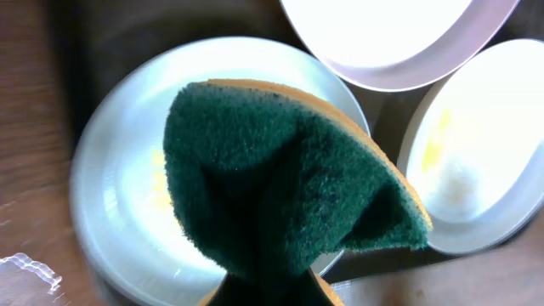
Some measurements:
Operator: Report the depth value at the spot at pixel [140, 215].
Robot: About 17.9 cm
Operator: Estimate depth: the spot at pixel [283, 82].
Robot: About 18.0 cm
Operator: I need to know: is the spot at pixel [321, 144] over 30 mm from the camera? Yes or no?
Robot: Yes
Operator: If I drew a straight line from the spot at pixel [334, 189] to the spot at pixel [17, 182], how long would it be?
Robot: About 18.7 cm
